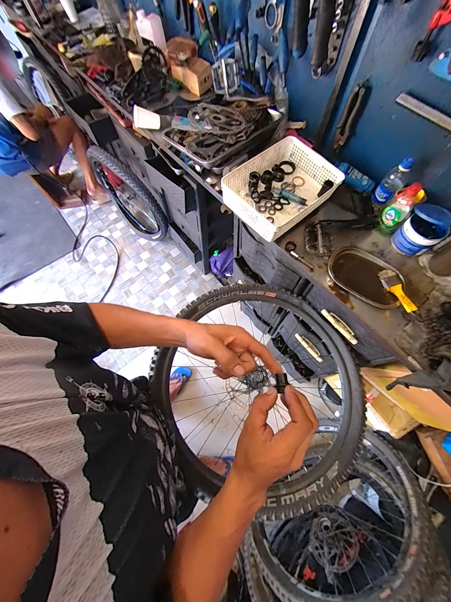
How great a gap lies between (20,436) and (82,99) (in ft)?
6.125

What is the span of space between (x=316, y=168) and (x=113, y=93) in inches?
38.44

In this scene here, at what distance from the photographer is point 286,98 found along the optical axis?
0.797 meters

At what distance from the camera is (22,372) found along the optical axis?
218 millimetres

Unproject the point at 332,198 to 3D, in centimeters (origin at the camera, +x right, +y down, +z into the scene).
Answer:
(37.7, -36.1, 79.3)

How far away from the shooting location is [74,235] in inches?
68.69

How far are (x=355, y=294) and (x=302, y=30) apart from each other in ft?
2.077

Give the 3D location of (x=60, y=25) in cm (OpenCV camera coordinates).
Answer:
(-93.6, -156.3, 127.3)

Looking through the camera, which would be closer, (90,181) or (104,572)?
(104,572)

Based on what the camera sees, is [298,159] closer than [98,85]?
Yes

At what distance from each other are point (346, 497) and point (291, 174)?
148.6cm

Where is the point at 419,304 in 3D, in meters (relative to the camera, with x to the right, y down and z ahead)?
(0.553, 0.009, 0.637)

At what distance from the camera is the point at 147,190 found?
4.258ft

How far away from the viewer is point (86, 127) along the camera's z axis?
126.3cm

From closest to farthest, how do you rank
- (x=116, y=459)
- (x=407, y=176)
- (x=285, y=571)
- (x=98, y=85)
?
1. (x=116, y=459)
2. (x=407, y=176)
3. (x=285, y=571)
4. (x=98, y=85)

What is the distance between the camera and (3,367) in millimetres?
210

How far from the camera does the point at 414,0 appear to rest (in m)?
0.475

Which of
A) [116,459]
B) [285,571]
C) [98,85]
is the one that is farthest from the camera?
[98,85]

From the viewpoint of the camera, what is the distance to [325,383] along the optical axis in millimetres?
1285

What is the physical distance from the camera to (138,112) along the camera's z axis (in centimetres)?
91.0

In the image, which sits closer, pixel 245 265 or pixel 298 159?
pixel 298 159

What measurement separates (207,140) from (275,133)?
0.261 meters

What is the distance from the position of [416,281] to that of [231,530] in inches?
30.24
